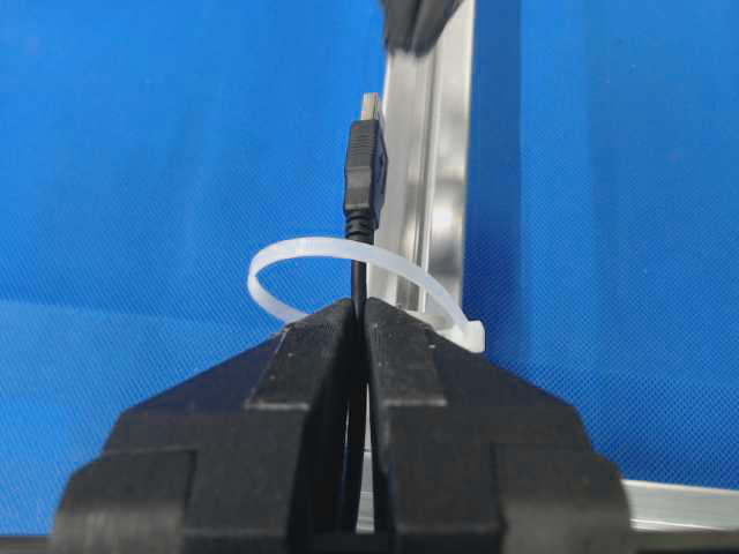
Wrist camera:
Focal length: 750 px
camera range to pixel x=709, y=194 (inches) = 10.6
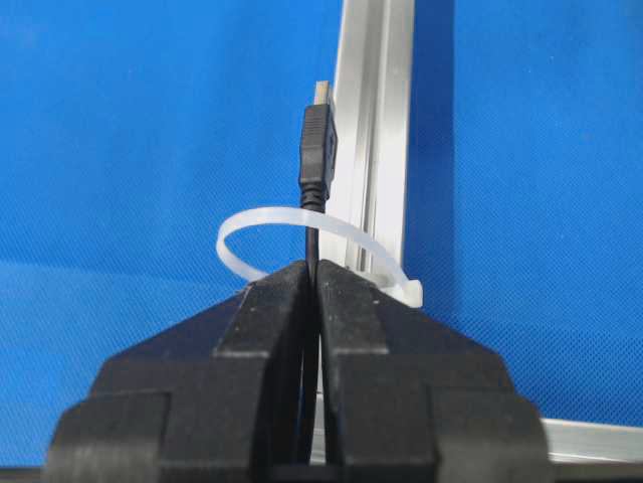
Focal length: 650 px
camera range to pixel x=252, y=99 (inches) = 11.2
